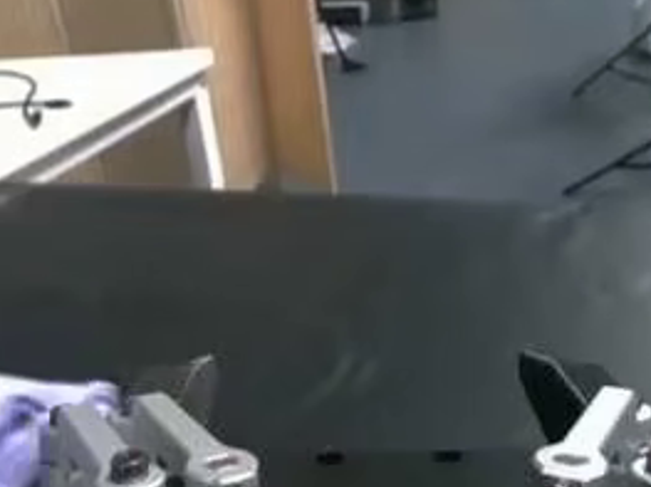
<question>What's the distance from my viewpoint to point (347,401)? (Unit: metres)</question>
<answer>Approximately 0.466 m.</answer>
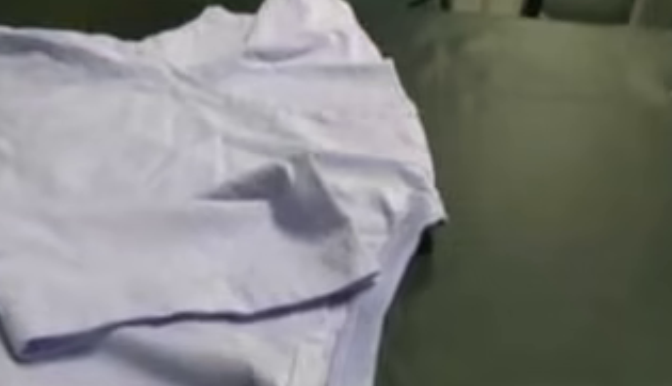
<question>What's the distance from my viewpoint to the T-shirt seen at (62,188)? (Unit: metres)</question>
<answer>Approximately 0.338 m.</answer>
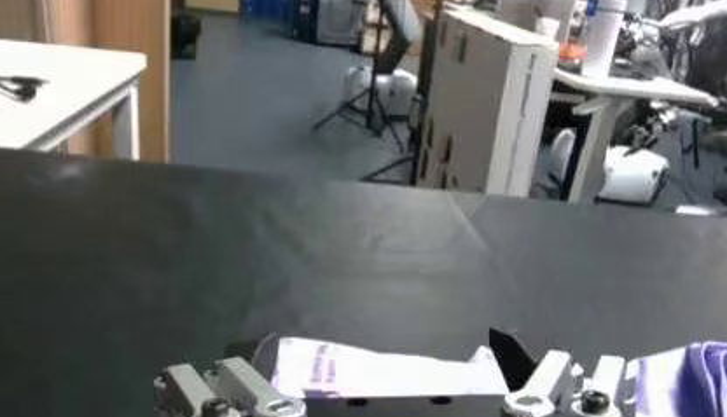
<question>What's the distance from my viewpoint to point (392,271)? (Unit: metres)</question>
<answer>Approximately 0.467 m.</answer>
